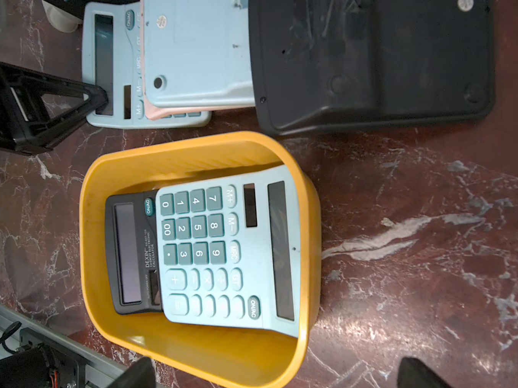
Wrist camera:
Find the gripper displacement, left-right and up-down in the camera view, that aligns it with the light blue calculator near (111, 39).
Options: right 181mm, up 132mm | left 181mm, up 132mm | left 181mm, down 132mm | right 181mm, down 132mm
left 181mm, up 132mm

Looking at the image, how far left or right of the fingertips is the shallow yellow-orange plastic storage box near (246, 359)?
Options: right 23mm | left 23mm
left 23mm

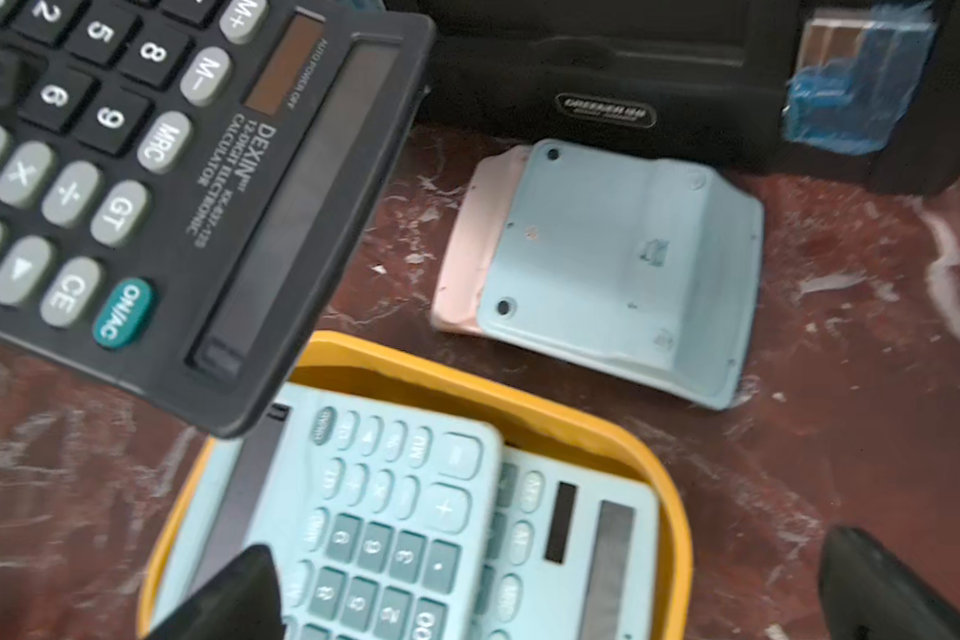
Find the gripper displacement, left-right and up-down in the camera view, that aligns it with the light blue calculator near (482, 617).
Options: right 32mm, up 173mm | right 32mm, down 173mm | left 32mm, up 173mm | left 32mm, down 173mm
left 32mm, down 173mm

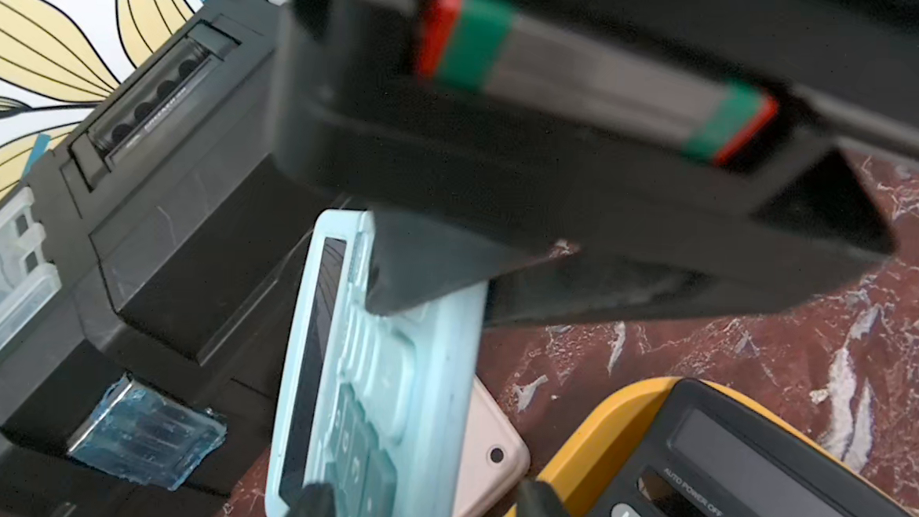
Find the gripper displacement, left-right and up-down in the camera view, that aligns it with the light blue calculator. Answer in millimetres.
left 3mm, up 10mm

